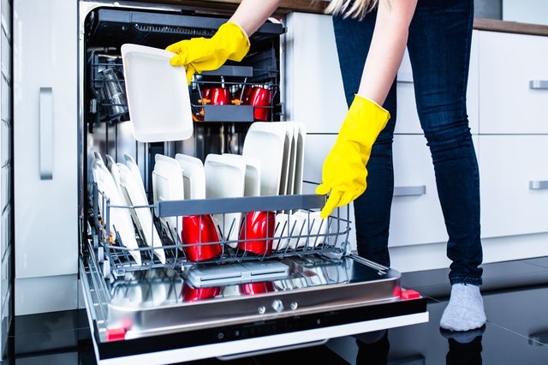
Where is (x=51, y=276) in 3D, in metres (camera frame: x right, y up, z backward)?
(-0.53, -0.22, -1.34)

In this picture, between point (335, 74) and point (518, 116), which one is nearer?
point (335, 74)

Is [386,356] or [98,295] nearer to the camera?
[98,295]

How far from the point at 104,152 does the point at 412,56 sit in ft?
3.10

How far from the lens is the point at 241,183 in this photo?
1067mm

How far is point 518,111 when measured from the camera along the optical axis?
1823 millimetres

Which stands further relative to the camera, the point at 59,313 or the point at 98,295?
the point at 59,313

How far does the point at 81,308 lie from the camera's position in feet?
4.54

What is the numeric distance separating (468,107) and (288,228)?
3.15ft

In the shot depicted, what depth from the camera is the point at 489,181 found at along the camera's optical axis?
5.89 feet

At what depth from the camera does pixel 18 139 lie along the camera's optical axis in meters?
1.27

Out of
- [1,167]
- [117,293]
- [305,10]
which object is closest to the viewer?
[117,293]

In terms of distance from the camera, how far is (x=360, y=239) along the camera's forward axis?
52.4 inches

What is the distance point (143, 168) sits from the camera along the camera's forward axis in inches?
67.6

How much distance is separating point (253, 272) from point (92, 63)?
26.5 inches

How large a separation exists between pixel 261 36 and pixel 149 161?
479mm

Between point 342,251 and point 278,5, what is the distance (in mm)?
648

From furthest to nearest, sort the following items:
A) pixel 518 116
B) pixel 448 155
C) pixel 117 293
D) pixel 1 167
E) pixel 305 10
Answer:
pixel 518 116, pixel 305 10, pixel 448 155, pixel 1 167, pixel 117 293

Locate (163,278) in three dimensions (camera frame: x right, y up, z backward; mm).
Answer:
(-181, -156, -922)

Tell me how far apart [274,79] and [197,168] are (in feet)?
1.70

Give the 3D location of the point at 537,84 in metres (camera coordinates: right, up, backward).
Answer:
(0.85, 0.32, -1.83)

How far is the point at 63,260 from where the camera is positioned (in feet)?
4.36

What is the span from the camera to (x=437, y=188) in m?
1.29
